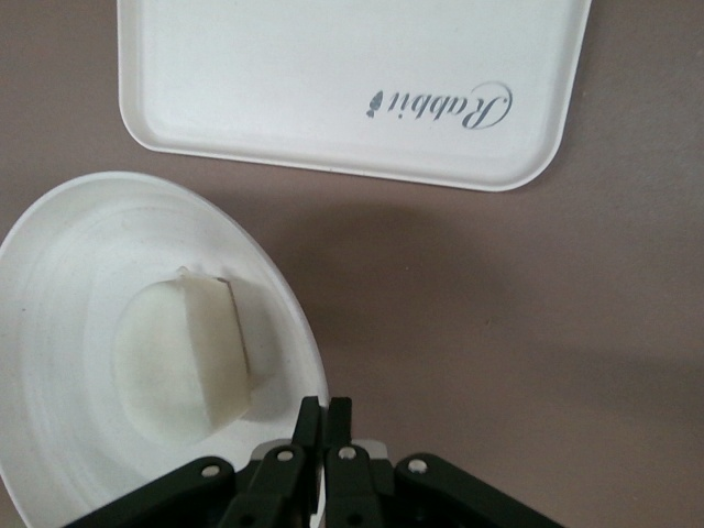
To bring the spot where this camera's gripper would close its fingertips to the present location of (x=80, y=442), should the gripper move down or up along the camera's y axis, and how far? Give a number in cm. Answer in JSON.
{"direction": "down", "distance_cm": 2.7}

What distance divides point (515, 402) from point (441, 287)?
0.091 metres

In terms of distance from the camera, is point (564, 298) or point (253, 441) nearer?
point (253, 441)

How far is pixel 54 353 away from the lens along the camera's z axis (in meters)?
0.205

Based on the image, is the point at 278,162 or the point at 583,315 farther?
the point at 278,162

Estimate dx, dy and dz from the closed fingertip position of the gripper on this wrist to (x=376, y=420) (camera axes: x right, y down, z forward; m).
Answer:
(0.027, 0.055, 0.151)

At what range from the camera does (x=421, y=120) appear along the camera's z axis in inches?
10.32

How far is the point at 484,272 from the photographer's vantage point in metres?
0.272

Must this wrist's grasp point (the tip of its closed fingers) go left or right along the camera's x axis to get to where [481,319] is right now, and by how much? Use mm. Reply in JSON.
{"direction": "right", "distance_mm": 94}

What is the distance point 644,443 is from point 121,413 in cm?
30.3

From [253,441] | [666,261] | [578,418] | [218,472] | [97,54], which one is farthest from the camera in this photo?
[97,54]

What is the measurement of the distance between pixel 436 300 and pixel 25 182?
0.370 metres

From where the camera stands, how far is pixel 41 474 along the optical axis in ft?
0.650

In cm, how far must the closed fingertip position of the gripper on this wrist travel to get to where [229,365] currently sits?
4.5

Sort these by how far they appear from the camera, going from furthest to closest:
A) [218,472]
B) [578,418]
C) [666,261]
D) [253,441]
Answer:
[578,418] → [666,261] → [253,441] → [218,472]

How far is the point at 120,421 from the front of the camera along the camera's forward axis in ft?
0.682

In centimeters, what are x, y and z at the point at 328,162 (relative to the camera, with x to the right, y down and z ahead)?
(-1.8, -6.9, 28.5)

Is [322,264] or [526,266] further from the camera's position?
[322,264]

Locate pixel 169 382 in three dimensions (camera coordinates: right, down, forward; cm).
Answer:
(-6.9, 4.3, 15.7)

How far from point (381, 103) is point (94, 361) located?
21.6cm

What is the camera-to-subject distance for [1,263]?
0.182m

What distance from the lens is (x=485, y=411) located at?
290 millimetres

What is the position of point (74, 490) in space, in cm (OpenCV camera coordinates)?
(-13.4, 10.7, 20.1)

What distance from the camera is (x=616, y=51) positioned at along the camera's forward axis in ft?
0.751

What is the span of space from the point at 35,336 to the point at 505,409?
275mm

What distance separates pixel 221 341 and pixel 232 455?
0.213ft

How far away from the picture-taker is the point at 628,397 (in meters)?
0.261
